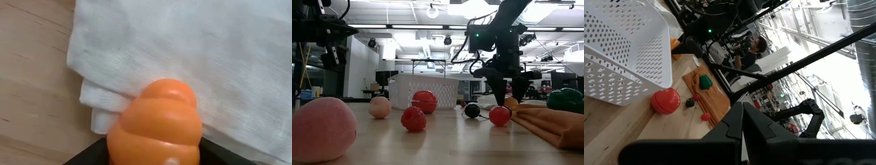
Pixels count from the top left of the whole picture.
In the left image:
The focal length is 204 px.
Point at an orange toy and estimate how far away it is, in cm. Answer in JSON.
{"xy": [154, 148], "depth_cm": 8.1}
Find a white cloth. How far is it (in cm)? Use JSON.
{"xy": [213, 66], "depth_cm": 9.7}
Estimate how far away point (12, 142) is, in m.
0.119
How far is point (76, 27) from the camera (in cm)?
9.0
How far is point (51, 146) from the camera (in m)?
0.121
